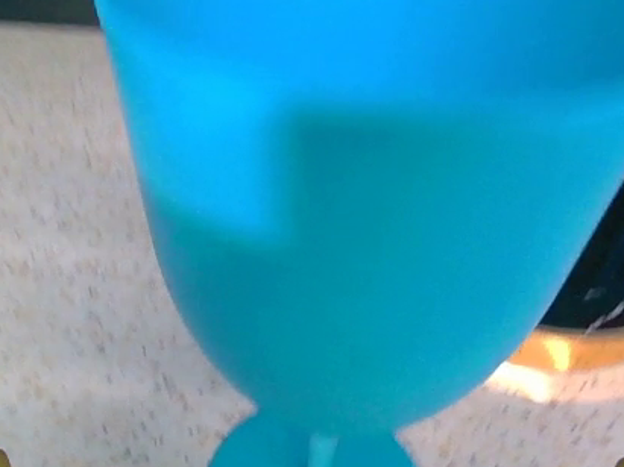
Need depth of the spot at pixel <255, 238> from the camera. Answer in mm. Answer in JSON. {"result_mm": 73}
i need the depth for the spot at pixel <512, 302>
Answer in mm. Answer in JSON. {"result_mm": 82}
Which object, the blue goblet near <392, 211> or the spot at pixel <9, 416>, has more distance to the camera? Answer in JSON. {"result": "spot at pixel <9, 416>"}
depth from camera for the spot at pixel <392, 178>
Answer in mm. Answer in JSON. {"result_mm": 61}
